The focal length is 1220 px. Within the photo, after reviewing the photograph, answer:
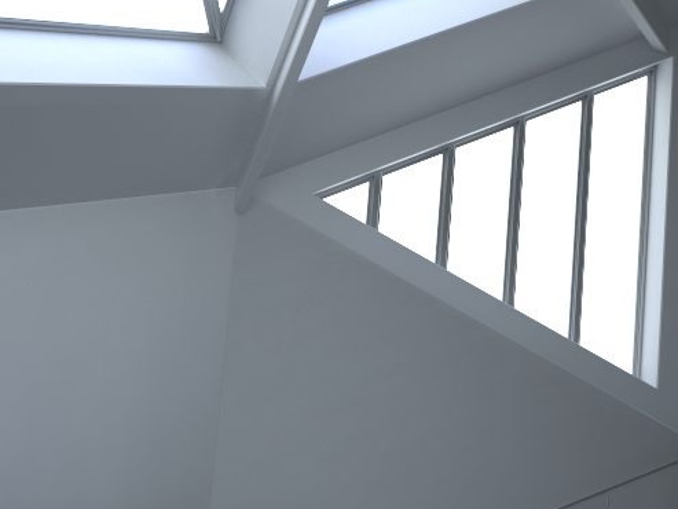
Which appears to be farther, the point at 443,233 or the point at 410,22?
the point at 443,233

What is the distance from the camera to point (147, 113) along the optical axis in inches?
607

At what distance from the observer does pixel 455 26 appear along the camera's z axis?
18757mm

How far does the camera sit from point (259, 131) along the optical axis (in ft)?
58.8

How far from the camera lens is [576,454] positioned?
2043 centimetres

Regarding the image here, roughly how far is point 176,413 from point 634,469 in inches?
319

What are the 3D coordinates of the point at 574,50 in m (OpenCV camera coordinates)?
(3.91, -3.41, 21.19)

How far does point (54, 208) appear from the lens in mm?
15355

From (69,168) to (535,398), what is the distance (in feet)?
29.9

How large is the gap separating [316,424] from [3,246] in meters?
6.44

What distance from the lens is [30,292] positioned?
14696mm

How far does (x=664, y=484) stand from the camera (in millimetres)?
20927

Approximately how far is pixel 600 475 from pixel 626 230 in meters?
4.43

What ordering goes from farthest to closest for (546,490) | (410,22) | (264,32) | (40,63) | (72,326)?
(546,490), (410,22), (264,32), (72,326), (40,63)

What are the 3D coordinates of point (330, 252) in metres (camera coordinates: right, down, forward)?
(-0.14, -0.03, 19.44)

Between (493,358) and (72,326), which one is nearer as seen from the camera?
(72,326)

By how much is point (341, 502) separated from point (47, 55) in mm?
8596

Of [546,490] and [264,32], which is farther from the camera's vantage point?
[546,490]

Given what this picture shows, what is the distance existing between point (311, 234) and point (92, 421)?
524cm

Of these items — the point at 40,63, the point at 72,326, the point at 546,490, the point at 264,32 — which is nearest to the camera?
the point at 40,63

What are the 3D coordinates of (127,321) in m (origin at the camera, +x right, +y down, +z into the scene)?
(-2.88, 0.90, 16.41)

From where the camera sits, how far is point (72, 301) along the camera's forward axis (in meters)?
15.4

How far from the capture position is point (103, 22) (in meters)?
15.3
